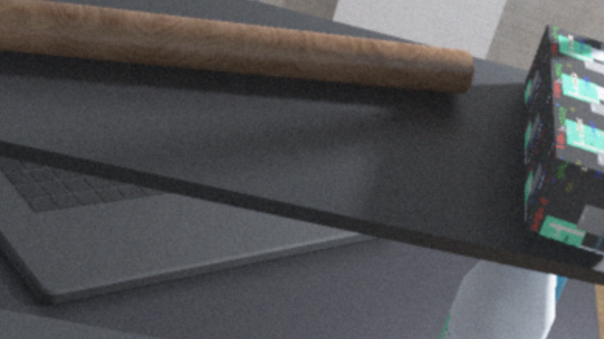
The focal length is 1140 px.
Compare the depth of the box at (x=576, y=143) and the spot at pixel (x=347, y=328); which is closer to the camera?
the box at (x=576, y=143)
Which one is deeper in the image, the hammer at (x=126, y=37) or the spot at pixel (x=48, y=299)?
the spot at pixel (x=48, y=299)
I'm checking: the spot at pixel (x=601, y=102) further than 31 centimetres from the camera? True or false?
true
